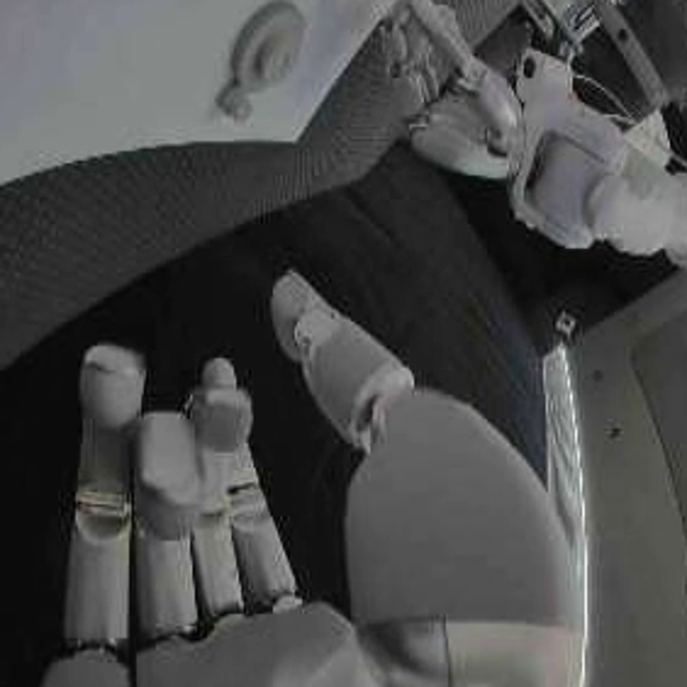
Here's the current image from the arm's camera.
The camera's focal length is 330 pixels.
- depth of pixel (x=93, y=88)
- 0.12 m
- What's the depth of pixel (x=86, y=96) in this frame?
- 0.12 m
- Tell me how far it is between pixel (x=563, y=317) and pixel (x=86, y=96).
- 3.34 m
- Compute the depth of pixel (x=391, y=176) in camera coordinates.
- 1.80 m
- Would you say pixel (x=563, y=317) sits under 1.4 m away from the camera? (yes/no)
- no
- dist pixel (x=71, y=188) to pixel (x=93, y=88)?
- 0.06 m
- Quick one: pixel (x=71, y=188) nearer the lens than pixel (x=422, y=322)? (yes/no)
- yes
